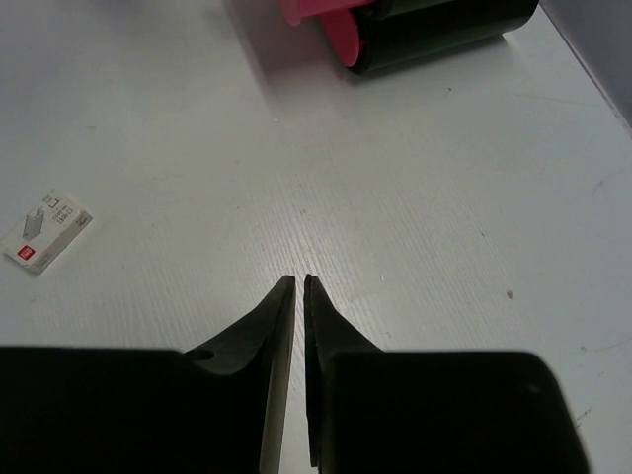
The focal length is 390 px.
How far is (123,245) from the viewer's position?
0.957 ft

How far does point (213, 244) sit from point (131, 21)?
0.235 metres

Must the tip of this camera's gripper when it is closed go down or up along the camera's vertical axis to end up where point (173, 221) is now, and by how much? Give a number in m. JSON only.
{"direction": "up", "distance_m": 0.033}

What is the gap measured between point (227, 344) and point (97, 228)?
0.850ft

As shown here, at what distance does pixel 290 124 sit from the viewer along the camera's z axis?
345 millimetres

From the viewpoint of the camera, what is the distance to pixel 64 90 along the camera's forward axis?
326 millimetres

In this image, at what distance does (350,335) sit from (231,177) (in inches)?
10.08

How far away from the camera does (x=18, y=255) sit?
10.41 inches

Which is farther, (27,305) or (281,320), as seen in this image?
(27,305)

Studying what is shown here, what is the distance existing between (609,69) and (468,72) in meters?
0.176

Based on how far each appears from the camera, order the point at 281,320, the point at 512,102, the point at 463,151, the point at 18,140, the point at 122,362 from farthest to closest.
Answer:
the point at 512,102 > the point at 463,151 > the point at 18,140 > the point at 281,320 > the point at 122,362

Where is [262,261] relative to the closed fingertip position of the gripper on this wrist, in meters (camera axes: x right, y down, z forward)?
(-0.036, -0.002, 0.154)

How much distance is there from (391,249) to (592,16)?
37.8cm

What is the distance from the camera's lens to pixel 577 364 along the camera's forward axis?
312mm

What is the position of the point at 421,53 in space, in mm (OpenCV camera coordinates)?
(99, -178, 362)

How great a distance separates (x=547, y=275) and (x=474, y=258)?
68 mm

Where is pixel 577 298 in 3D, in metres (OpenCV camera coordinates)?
(0.226, 0.048, 0.331)

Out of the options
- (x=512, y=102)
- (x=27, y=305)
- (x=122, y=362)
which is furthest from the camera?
(x=512, y=102)

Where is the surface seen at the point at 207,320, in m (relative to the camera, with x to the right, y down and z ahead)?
(-0.080, 0.057, 0.283)

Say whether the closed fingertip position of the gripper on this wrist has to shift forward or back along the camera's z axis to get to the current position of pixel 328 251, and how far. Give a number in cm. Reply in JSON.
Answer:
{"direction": "forward", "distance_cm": 16.4}

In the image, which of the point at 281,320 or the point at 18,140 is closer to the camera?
the point at 281,320

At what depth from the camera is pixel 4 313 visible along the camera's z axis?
0.266m

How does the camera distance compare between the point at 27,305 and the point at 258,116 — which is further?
the point at 258,116

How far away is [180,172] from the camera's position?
317 millimetres

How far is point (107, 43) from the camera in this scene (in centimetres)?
34.6

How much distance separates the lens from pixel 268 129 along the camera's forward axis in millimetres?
341

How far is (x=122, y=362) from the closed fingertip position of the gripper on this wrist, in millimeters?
117
